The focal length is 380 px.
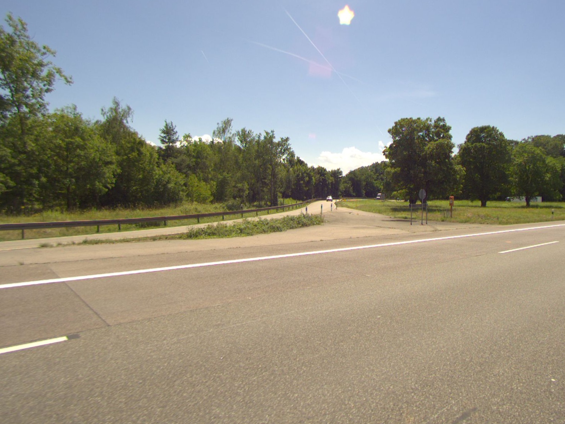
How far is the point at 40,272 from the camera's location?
8.51 metres

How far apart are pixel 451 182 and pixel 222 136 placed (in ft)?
124

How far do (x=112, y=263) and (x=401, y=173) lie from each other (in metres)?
45.2

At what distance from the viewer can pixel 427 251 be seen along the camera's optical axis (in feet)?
37.5

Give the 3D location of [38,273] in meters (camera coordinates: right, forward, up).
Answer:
(-5.25, 8.44, -1.26)

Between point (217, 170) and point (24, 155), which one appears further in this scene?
point (217, 170)

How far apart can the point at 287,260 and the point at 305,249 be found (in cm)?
231

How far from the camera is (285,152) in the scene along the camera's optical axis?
63541mm

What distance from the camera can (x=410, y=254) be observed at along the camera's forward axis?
36.1ft

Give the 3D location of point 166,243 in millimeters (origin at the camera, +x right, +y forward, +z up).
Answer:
(-4294, 14292, -1135)

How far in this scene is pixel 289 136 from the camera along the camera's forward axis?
6208 centimetres

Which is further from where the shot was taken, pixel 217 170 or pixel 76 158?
pixel 217 170

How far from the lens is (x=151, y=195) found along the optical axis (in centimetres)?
4267

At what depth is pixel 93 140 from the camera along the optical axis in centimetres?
3454

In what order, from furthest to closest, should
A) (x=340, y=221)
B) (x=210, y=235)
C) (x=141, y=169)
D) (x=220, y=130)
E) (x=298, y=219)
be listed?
(x=220, y=130)
(x=141, y=169)
(x=340, y=221)
(x=298, y=219)
(x=210, y=235)

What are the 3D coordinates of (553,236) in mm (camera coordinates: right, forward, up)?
(12243, 16396, -1067)

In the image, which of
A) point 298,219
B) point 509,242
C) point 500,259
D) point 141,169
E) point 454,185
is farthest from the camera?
point 454,185

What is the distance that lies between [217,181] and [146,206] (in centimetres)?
2064

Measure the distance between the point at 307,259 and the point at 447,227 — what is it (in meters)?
16.4

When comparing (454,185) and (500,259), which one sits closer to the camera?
(500,259)

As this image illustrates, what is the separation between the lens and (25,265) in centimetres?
945

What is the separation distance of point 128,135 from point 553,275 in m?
40.1

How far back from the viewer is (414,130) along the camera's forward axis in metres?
48.8
